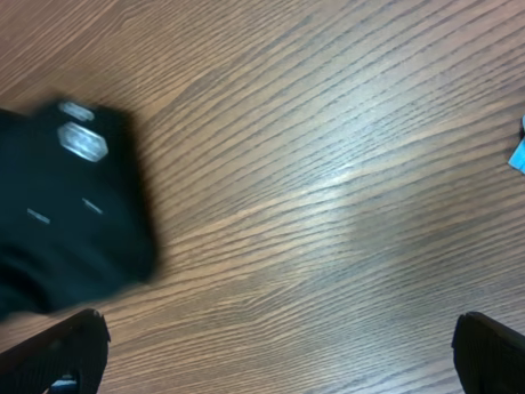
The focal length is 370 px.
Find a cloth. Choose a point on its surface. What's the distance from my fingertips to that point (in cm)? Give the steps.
Where the fingertips would meet: pixel (278, 330), depth ≈ 9.5 cm
Cloth: pixel (35, 235), depth ≈ 33.8 cm
Ahead = object depth − fingertip depth = 33.8 − 9.5 = 24.3 cm
Right of the fingertips ≈ -22.4 cm
Down from the fingertips ≈ 0.3 cm
Total distance = √(ahead² + right² + down²) = √(24.3² + (-22.4)² + 0.3²) = 33.1 cm
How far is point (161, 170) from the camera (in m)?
0.338
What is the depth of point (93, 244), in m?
0.325
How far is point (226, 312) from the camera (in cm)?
33.1
